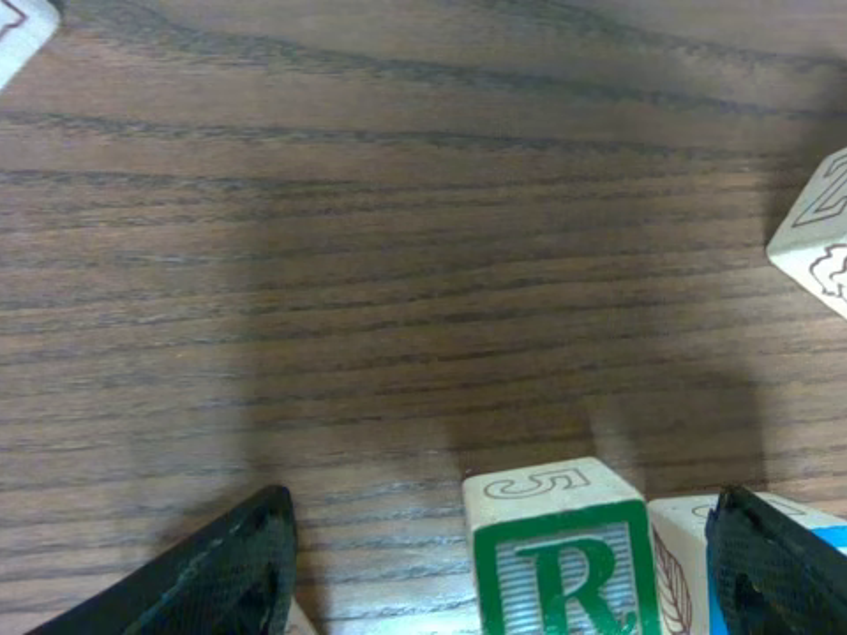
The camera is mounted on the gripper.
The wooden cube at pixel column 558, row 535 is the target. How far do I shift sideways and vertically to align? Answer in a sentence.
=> Jog 11 millimeters to the right and 1 millimeter down.
